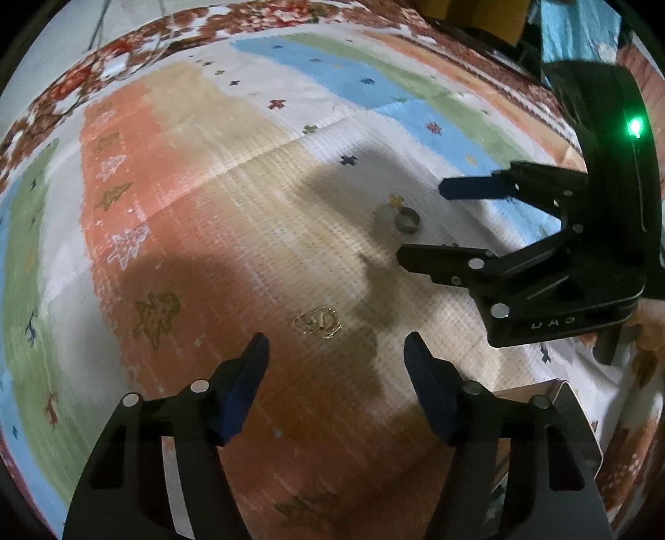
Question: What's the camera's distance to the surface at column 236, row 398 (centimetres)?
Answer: Approximately 7.5 cm

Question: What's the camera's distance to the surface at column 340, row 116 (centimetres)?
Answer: Approximately 23.2 cm

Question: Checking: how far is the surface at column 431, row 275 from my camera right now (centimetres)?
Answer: Approximately 12.0 cm

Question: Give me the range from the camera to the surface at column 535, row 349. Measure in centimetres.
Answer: Approximately 14.7 cm

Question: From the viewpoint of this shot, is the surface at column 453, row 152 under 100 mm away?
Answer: Nope

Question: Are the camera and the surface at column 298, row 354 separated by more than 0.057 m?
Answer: Yep

